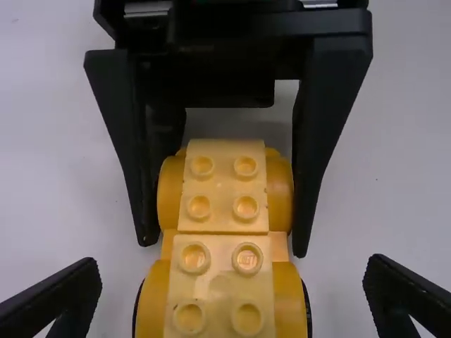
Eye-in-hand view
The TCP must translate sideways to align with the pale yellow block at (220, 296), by 0.4 cm left.
